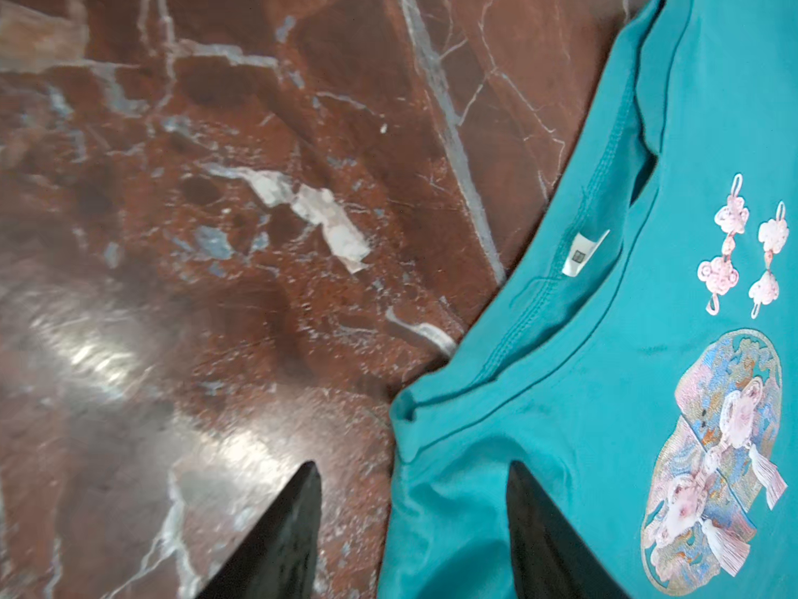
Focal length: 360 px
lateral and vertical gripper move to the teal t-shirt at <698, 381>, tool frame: right: 17 centimetres, down: 6 centimetres
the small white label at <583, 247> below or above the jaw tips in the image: above
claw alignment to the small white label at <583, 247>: right: 8 centimetres, up: 3 centimetres
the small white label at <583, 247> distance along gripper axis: 9 centimetres
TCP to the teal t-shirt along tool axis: 10 centimetres
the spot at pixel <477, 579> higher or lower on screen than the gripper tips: lower
